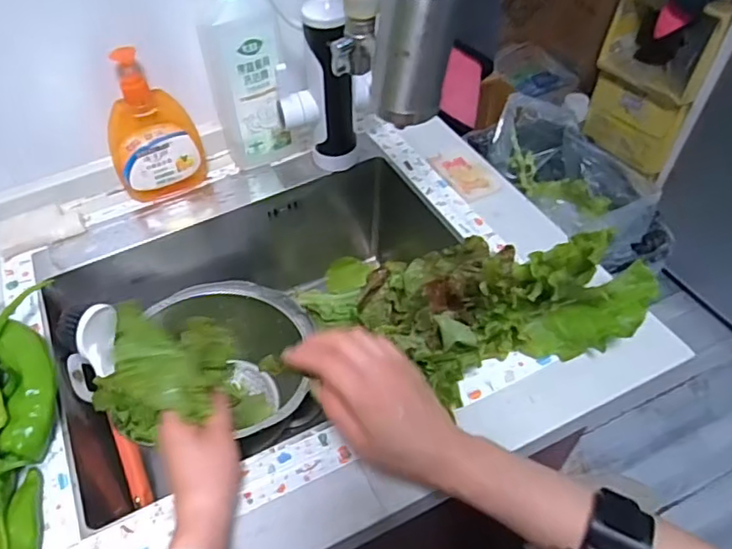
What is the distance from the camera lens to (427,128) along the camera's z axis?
783mm

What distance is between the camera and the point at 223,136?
2.486ft

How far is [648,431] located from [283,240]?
100.3 centimetres

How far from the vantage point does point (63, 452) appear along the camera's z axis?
19.80 inches

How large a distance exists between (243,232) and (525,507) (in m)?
0.50

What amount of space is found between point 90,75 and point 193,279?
0.28 metres

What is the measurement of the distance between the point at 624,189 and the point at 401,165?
0.930ft

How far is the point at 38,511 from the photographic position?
461 millimetres

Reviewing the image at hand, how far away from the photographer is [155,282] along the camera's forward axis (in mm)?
730

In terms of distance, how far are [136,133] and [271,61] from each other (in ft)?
0.59

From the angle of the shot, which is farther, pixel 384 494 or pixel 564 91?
pixel 564 91

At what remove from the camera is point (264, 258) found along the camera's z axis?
809mm

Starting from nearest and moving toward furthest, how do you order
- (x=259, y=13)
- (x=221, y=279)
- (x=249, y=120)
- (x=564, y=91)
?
(x=259, y=13)
(x=249, y=120)
(x=221, y=279)
(x=564, y=91)

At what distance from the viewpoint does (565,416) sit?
561mm

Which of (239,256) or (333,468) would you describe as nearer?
(333,468)

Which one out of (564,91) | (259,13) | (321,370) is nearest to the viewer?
(321,370)

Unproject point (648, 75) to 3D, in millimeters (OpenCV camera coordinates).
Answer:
(608, -435, 1336)

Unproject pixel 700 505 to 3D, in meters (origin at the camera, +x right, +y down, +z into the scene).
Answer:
(0.694, 0.486, 1.311)

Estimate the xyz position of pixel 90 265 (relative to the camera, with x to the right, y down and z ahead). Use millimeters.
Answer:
(-335, -11, 665)

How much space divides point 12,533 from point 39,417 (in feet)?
0.31

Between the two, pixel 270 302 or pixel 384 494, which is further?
pixel 270 302

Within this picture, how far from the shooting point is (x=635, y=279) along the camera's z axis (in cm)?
54.7

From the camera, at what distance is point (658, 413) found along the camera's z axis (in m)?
1.40
